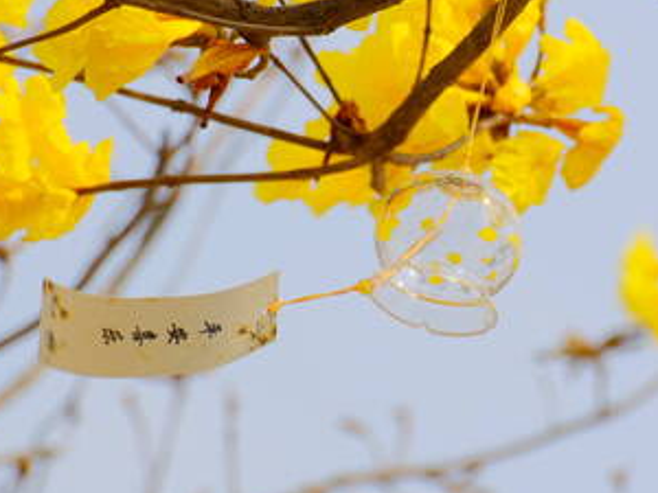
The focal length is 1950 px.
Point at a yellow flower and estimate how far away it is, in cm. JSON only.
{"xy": [29, 174], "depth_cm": 99.1}
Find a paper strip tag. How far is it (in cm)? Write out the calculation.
Pixel: (154, 329)
Edge pixels: (40, 338), (275, 323)
Size in pixels = √((275 − 40)² + (338 − 323)²) = 235 px
Physical size ≈ 12.1 cm
Distance = focal length × physical size ÷ size in pixels = 1950 × 12.1 ÷ 235 = 100.4 cm
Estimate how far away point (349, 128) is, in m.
1.05
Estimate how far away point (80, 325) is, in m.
1.00
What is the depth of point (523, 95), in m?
1.08
